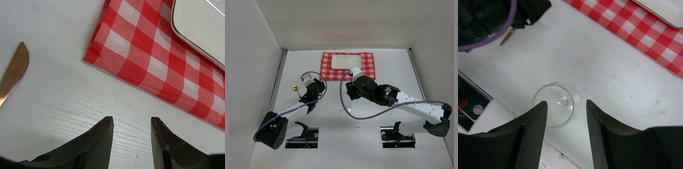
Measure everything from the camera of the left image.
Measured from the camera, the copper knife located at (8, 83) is 0.189 m away.
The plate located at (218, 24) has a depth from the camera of 0.398 m.
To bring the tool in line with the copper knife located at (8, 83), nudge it left.
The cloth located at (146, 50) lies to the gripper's right.
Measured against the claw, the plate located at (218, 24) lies right.
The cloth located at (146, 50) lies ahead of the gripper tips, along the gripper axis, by 0.140 m.
